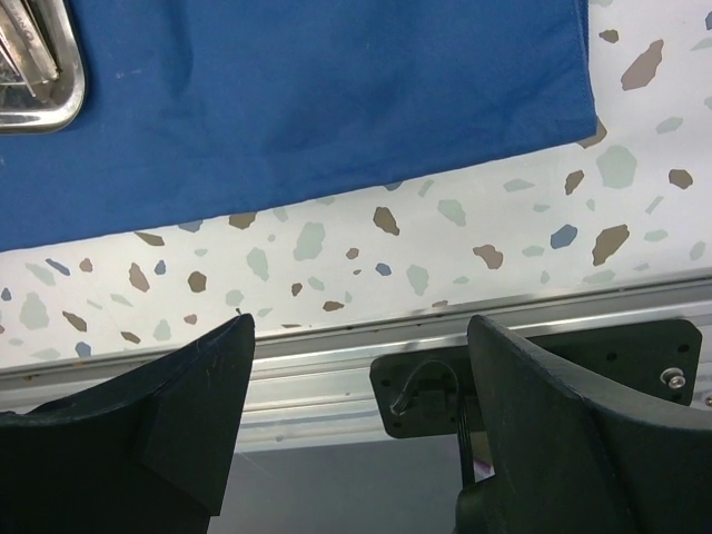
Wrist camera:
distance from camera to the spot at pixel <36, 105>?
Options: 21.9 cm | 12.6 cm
21.9 cm
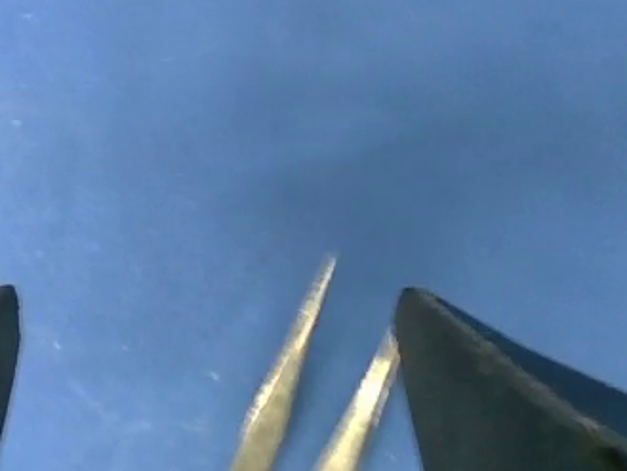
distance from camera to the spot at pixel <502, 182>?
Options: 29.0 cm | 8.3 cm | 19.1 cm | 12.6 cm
19.1 cm
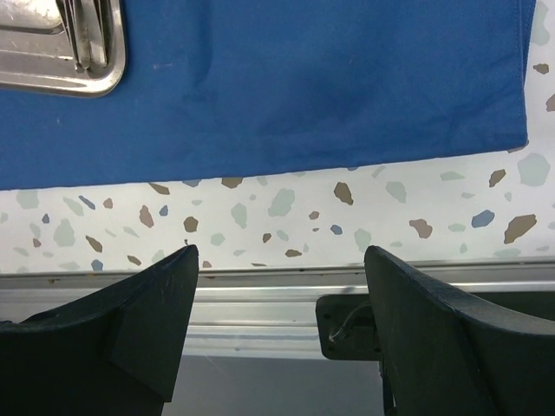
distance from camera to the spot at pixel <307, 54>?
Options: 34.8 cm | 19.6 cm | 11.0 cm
19.6 cm
